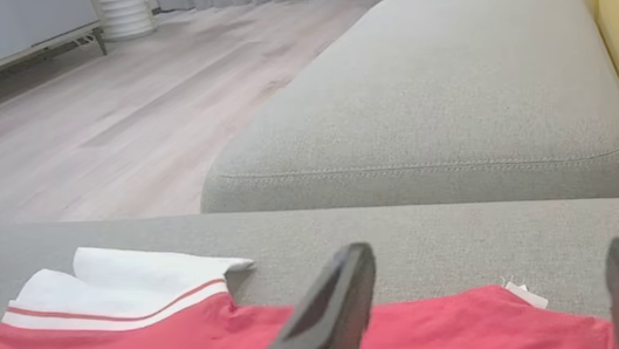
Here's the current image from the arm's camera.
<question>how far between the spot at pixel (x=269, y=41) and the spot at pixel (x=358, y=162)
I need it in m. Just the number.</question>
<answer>2.503</answer>
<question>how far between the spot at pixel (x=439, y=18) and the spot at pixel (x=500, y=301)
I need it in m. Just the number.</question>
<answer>0.995</answer>
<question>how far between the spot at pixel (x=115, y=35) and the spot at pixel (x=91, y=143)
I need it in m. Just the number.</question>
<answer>1.755</answer>
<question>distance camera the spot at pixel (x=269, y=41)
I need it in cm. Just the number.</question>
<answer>310.8</answer>
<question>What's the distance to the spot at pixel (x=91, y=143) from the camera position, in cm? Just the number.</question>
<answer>212.4</answer>
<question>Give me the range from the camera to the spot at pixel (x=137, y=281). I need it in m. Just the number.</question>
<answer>0.468</answer>
